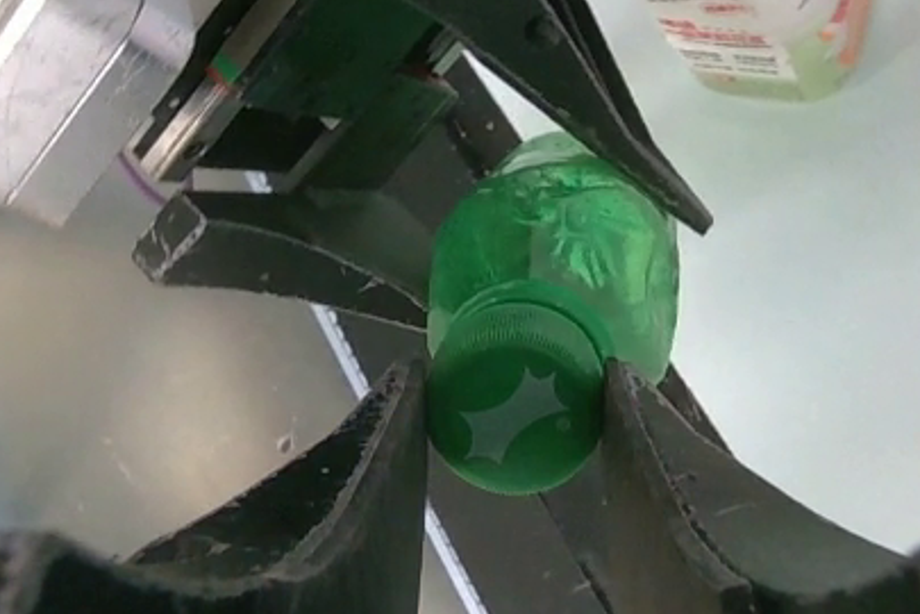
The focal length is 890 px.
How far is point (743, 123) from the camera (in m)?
0.43
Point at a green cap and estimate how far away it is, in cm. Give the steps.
Location: (516, 383)
Edges: (515, 303), (515, 494)
Span in the image = 494 - 303 = 191 px
Real span ≈ 3.1 cm
Depth = focal length · real span / span in the image = 890 · 3.1 / 191 = 14.4 cm
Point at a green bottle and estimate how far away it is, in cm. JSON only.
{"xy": [555, 262], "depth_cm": 17.5}
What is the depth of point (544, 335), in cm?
13.7
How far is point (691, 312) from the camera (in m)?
0.43
